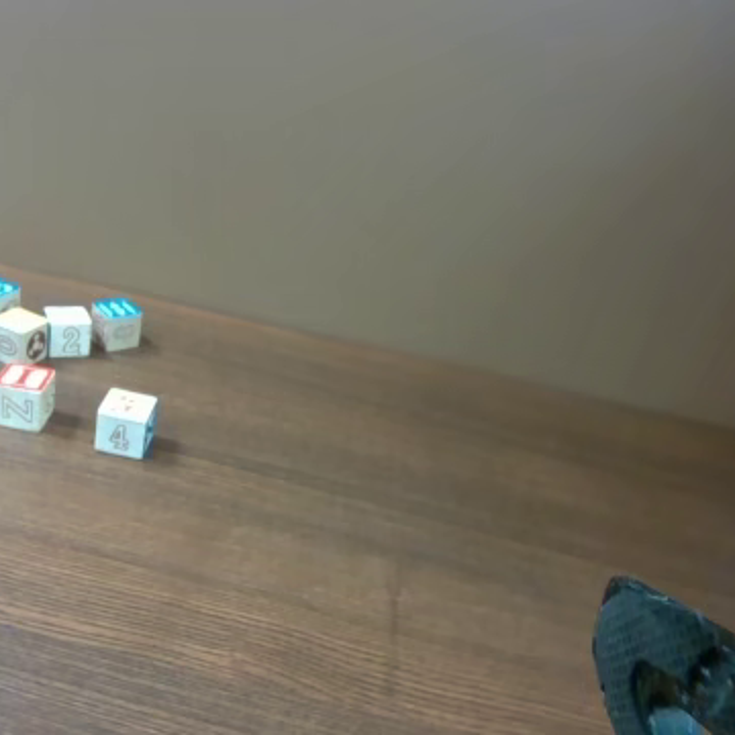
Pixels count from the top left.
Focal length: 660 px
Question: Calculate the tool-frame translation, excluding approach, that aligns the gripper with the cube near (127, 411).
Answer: Aligning the claw with the cube near (127, 411) in the gripper's own frame takes 92 millimeters to the left and 119 millimeters down.

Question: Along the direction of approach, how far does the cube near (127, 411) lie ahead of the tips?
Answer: I'd say 278 millimeters.

